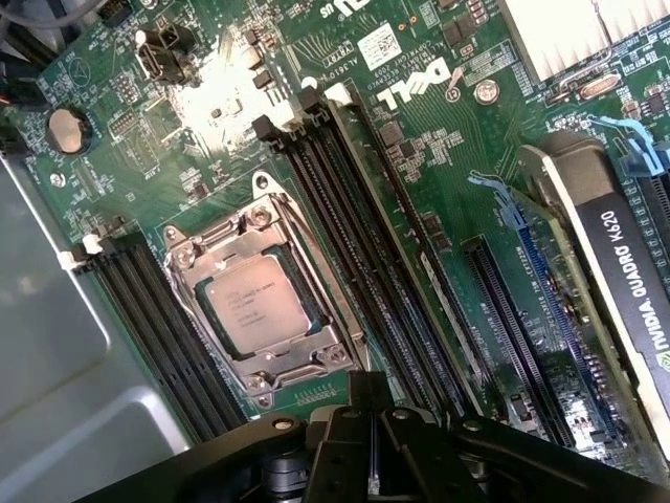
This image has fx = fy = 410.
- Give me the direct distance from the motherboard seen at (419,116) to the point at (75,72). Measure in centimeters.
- My estimate is 16.0 cm.
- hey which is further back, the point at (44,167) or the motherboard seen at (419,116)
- The point at (44,167) is further.
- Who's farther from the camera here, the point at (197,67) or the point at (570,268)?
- That would be the point at (197,67).
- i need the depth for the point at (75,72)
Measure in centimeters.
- Roughly 19.0 cm from the viewpoint.
